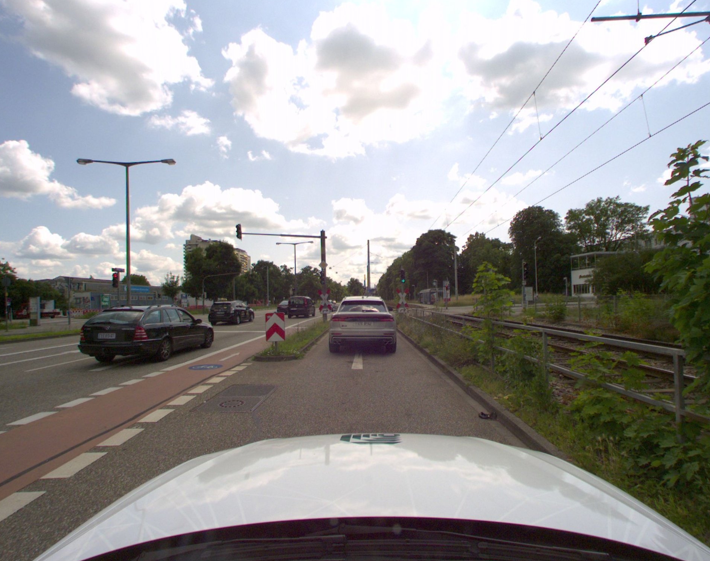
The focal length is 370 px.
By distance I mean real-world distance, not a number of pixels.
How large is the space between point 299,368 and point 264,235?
52.7 feet

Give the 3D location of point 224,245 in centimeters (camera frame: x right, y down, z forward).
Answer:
(-2123, -556, 6073)

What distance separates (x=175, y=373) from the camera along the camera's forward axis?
7657 millimetres

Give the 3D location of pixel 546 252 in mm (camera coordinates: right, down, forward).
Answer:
(34700, -4868, 65194)

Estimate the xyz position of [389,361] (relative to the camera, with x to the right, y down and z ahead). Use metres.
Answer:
(0.87, 2.02, 9.07)

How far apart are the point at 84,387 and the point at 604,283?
89.2 ft

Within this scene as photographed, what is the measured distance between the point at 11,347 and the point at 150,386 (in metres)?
10.7

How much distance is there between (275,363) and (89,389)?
3825 mm

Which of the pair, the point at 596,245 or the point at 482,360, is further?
the point at 596,245

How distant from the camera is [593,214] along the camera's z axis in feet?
225

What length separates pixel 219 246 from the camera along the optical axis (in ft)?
209

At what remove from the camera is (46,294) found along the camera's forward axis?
5847 centimetres

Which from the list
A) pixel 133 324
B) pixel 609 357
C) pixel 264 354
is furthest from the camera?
pixel 264 354

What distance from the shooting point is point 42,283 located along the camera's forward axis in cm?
6008

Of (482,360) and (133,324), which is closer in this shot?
(482,360)

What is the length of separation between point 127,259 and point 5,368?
15034mm

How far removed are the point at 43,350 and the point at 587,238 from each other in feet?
262

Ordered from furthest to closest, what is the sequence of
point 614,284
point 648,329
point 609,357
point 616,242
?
point 616,242, point 614,284, point 648,329, point 609,357

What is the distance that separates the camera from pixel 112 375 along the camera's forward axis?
7.68 meters

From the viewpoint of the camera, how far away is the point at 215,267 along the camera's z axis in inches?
2414

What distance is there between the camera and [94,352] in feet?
26.8

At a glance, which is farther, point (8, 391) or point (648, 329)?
point (648, 329)

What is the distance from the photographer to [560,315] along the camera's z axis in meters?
18.5
